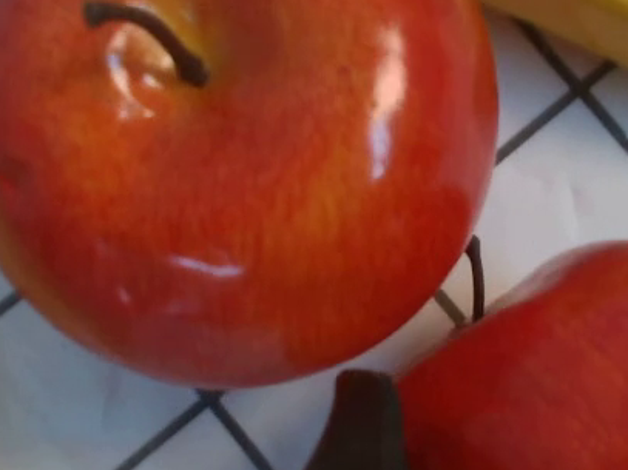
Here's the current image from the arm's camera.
Of the spot at pixel (321, 458) and the spot at pixel (125, 241), which is a longer way from the camera? Tell me briefly.

The spot at pixel (125, 241).

Depth reading at the spot at pixel (259, 111)? Tell me briefly.

Roughly 4.6 inches.

whats closer to the camera the spot at pixel (531, 51) or the spot at pixel (352, 333)
Tell me briefly.

The spot at pixel (352, 333).

Does the spot at pixel (546, 159) lie beyond 4 inches of the camera? Reply YES or NO.

YES

Where along the depth axis is the spot at pixel (539, 199), counting from the camera? Tell me briefly.

7.2 inches from the camera.

